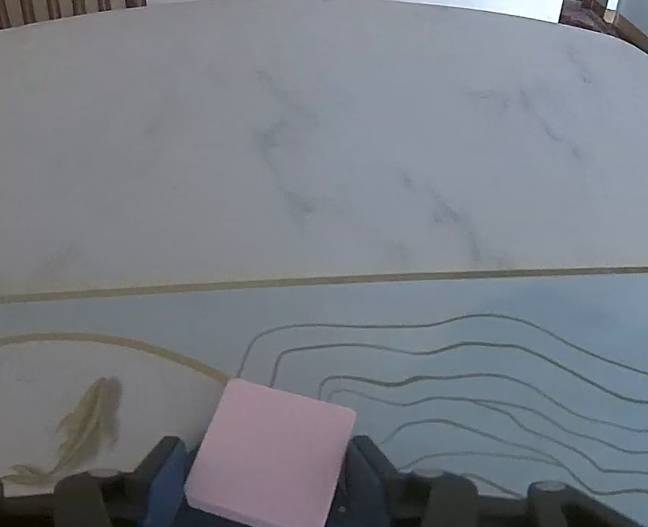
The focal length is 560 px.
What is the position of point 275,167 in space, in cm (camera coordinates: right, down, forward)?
(-2.3, -4.6, 26.4)

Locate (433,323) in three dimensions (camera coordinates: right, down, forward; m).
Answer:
(0.041, 0.022, 0.206)

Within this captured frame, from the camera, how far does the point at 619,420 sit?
0.590ft

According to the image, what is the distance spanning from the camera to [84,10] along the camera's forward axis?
91.0 centimetres

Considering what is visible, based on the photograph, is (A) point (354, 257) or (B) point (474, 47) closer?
(A) point (354, 257)

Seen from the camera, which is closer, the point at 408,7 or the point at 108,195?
the point at 108,195

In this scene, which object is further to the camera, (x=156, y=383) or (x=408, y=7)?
(x=408, y=7)

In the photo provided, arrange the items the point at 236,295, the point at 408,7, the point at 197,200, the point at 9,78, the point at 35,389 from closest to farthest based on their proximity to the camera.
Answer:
the point at 35,389
the point at 236,295
the point at 197,200
the point at 9,78
the point at 408,7

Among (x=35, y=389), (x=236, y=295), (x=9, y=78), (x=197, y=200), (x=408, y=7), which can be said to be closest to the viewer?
(x=35, y=389)

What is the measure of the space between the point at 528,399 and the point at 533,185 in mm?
122

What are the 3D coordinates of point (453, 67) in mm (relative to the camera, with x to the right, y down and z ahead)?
(86, -128, 345)

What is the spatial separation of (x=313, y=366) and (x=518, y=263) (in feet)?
0.33

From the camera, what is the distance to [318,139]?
28.1 cm

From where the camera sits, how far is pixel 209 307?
0.676ft

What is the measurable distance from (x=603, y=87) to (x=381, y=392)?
0.30m

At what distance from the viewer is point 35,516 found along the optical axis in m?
0.07

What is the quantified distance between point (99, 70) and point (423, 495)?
33.7cm

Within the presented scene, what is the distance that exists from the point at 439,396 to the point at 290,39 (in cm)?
27.2

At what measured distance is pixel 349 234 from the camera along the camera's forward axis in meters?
0.23

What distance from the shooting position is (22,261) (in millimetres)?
220

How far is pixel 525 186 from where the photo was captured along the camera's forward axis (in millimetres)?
265

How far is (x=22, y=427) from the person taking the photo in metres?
0.17

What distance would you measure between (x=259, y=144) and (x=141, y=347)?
0.13m
